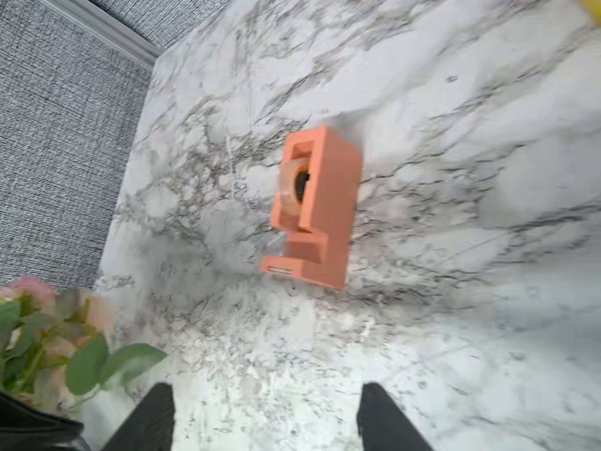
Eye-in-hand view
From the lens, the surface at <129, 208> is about 0.648 m away.
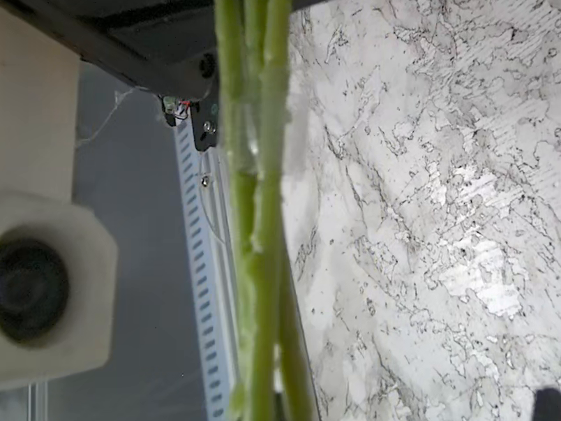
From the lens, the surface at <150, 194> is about 0.596 m away.
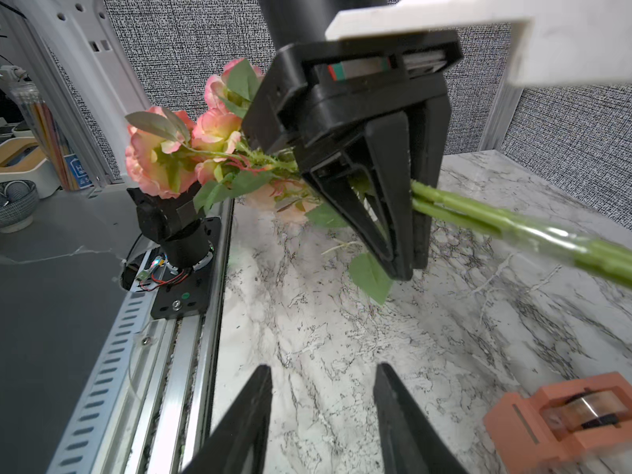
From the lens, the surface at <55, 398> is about 0.298 m away.
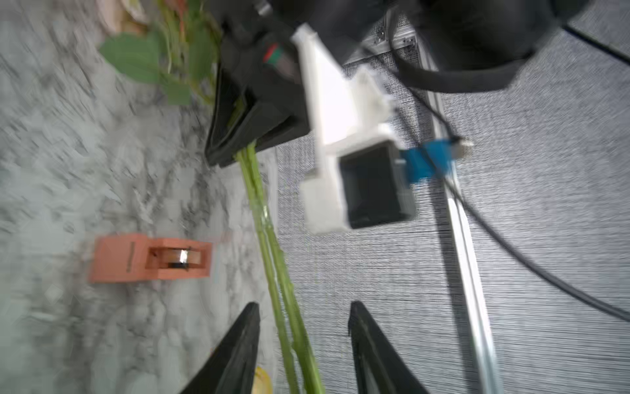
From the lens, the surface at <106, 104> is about 0.250 m away.
